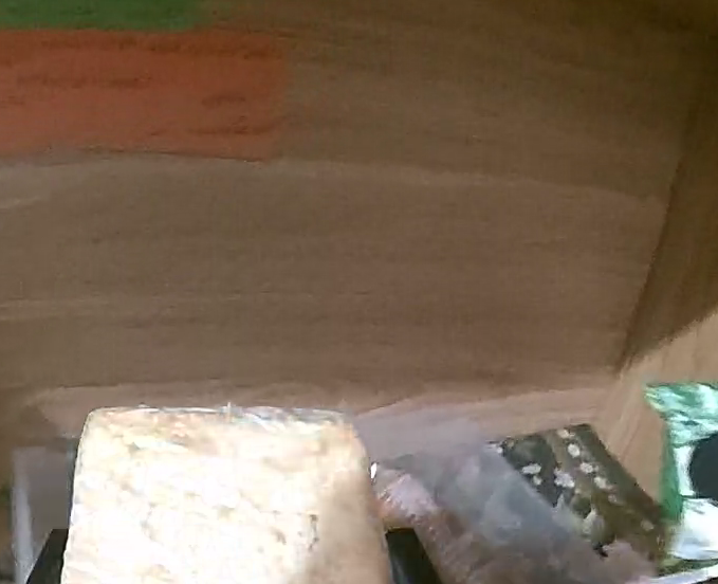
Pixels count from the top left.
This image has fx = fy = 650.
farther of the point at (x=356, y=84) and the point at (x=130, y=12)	the point at (x=356, y=84)
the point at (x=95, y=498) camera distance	97 millimetres
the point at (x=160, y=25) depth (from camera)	280 millimetres
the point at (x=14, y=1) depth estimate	245 millimetres
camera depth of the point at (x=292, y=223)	350 millimetres
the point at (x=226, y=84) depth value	305 millimetres
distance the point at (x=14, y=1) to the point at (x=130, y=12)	54 millimetres
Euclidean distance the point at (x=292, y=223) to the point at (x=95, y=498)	263 millimetres
